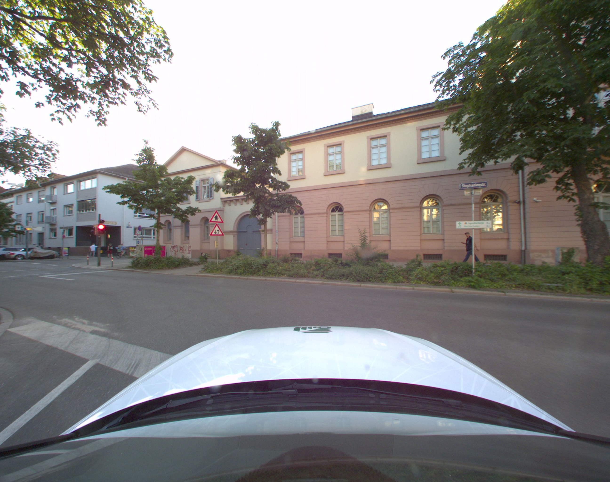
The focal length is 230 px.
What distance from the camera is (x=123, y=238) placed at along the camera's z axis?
31.1m

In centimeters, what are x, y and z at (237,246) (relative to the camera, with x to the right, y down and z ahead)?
(-648, 61, 2056)

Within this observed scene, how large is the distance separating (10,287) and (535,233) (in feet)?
77.2

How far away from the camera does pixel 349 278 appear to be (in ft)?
30.8

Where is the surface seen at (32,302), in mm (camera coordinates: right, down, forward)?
(-7763, 1742, 6394)

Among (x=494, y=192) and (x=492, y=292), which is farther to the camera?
(x=494, y=192)

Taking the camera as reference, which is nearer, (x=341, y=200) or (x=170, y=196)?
(x=170, y=196)

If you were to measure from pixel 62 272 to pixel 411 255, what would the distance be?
21.8 metres

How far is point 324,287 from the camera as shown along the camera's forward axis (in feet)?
27.5

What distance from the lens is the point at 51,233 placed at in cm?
3397

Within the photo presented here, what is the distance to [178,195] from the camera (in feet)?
52.7

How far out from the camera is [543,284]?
23.3 ft

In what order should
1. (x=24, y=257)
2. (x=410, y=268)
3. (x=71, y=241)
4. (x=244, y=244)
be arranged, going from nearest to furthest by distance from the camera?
(x=410, y=268)
(x=244, y=244)
(x=24, y=257)
(x=71, y=241)

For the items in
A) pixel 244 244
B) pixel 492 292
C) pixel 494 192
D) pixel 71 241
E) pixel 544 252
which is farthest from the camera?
pixel 71 241

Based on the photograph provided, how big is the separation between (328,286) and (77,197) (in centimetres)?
3956

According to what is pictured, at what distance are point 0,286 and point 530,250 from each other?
24.0 m

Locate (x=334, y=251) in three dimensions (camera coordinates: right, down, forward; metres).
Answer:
(1.78, 0.83, 16.22)

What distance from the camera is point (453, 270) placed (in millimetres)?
9500

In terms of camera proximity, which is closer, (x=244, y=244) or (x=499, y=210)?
(x=499, y=210)

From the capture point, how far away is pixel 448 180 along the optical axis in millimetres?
13537

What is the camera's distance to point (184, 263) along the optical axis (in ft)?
53.6

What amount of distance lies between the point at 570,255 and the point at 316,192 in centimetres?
1336

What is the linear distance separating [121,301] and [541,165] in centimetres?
1294
